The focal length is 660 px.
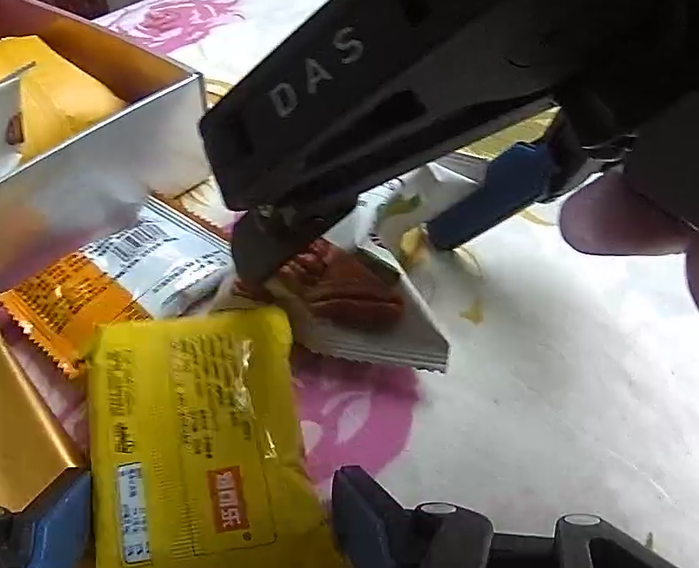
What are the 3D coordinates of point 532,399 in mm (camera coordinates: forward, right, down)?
(191, 56, 33)

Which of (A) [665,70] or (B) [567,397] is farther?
(B) [567,397]

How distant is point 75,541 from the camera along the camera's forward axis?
0.113m

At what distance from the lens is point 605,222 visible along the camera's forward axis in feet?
0.428

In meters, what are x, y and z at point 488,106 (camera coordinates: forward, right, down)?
(0.124, 0.028, -0.034)

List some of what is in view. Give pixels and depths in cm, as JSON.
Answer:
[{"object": "yellow packet", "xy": [212, 479], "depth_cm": 13.7}]

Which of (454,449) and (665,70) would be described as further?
(454,449)

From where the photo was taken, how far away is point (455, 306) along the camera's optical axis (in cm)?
21.5

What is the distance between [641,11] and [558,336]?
0.126 meters

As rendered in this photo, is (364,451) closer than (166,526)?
No

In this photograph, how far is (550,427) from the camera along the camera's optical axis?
7.25 inches

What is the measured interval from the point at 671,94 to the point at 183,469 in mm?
126

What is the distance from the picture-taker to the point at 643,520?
16.3 centimetres

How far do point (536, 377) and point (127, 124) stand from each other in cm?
15.5

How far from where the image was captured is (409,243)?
0.233 m

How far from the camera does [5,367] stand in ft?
0.577

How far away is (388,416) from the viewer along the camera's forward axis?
0.603 ft
